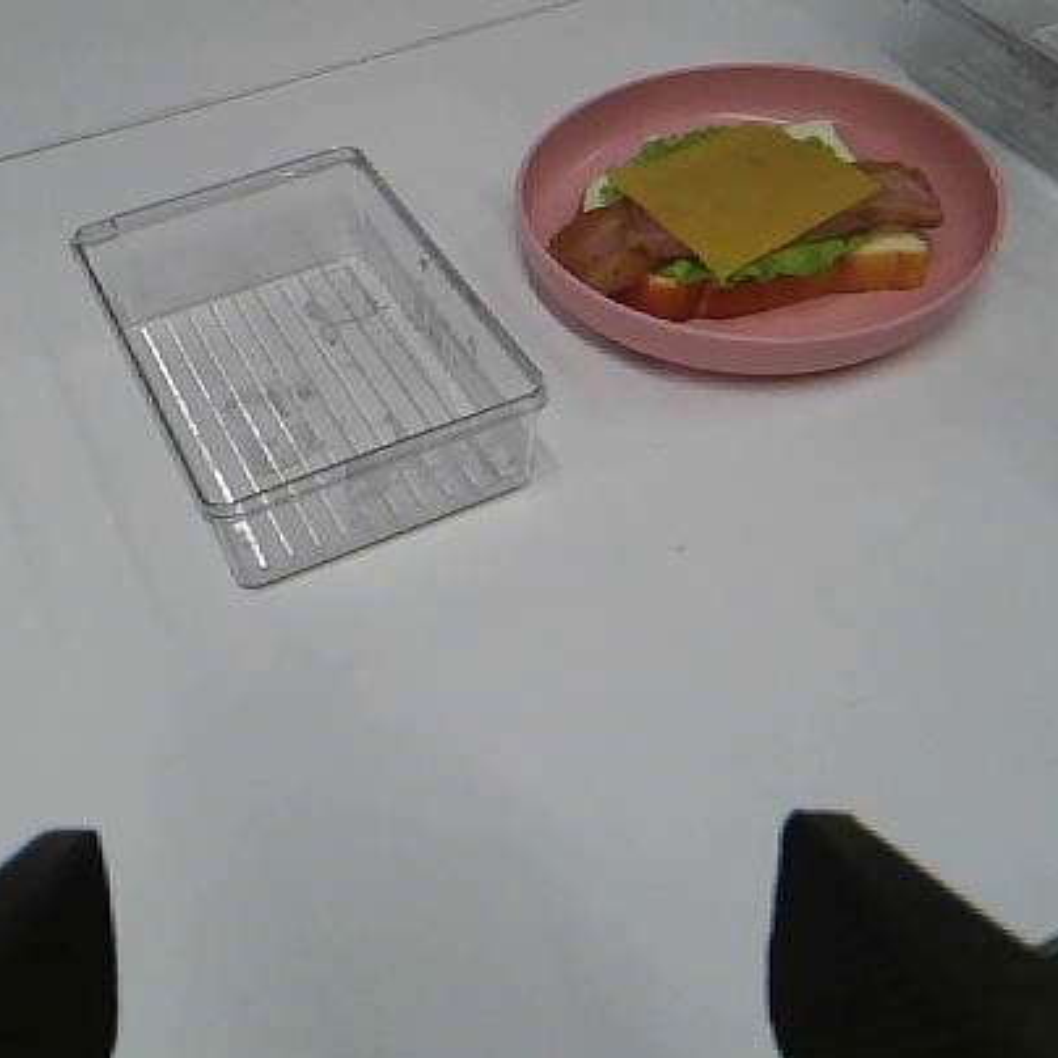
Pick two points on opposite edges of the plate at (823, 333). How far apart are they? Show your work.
Physical span ≈ 20.4 cm
Edges: (519, 219), (1001, 219)
Span in pixels = 1001 - 519 = 482 px
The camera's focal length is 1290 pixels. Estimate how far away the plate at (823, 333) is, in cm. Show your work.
Distance = focal length · physical span / span in pixels = 1290 · 20.4 / 482 = 54.6 cm
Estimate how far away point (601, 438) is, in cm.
51.7
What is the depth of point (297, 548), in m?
0.47
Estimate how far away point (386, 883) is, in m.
0.39
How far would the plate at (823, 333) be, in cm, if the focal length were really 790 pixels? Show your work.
Distance = focal length · physical span / span in pixels = 790 · 20.4 / 482 = 33.4 cm
